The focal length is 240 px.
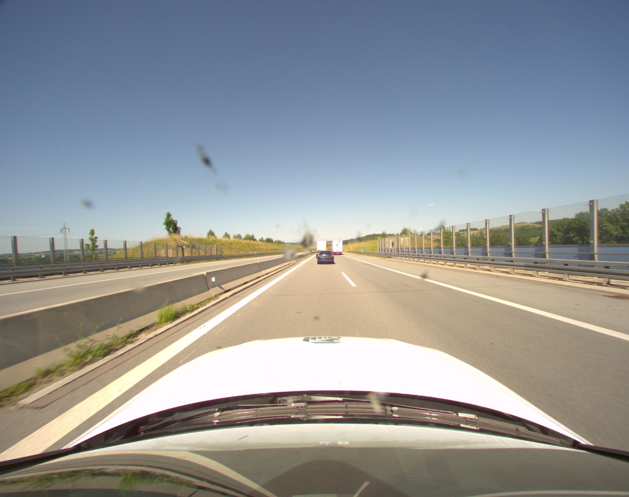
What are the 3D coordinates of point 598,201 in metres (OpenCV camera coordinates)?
(11.20, -1.80, 9.43)

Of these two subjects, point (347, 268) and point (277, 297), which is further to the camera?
point (347, 268)

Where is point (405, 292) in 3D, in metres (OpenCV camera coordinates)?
(3.02, 1.55, 8.22)

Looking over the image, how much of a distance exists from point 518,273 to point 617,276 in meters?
4.35

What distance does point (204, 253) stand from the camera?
41708 millimetres

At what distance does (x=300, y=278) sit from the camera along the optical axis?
494 inches

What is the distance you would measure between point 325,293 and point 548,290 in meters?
7.47

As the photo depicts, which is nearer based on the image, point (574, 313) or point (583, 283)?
point (574, 313)

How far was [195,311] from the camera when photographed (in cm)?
577

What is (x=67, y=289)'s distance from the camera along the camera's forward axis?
10970 mm

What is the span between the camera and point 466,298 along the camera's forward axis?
702 centimetres

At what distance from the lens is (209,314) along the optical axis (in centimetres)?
556

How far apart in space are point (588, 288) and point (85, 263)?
2990 cm

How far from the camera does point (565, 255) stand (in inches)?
420

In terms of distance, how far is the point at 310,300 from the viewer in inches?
276

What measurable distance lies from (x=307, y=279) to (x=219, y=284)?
15.6 feet

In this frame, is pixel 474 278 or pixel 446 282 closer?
pixel 446 282

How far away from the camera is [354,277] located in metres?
12.6

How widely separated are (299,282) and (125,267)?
63.3ft

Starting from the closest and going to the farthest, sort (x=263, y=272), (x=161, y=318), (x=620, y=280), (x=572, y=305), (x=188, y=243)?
(x=161, y=318) < (x=572, y=305) < (x=620, y=280) < (x=263, y=272) < (x=188, y=243)

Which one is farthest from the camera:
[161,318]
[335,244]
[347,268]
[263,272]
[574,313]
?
[335,244]

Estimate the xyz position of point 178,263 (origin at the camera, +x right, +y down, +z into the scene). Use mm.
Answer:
(-17682, 2032, 29761)

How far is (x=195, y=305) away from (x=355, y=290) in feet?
17.2
